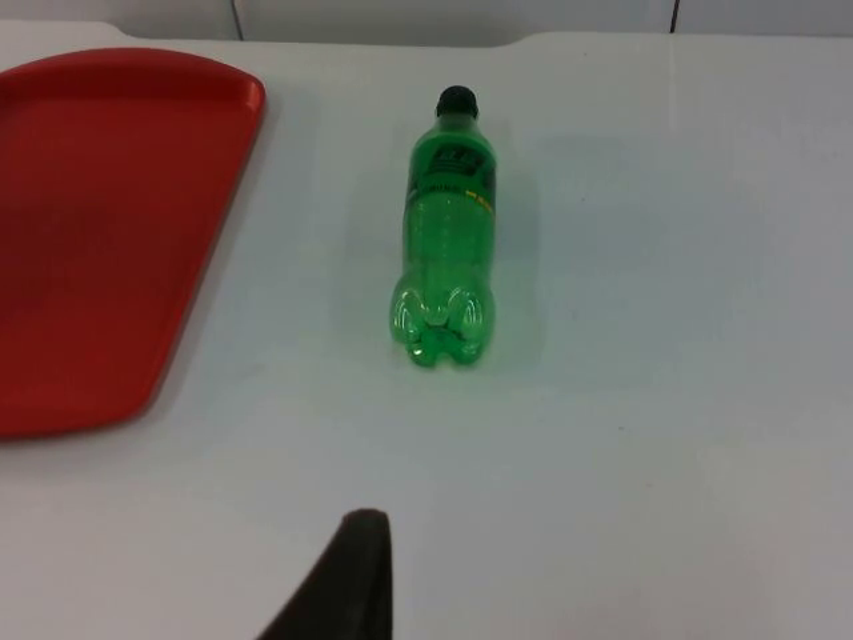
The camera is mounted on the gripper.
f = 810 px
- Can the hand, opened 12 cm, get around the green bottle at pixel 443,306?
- yes
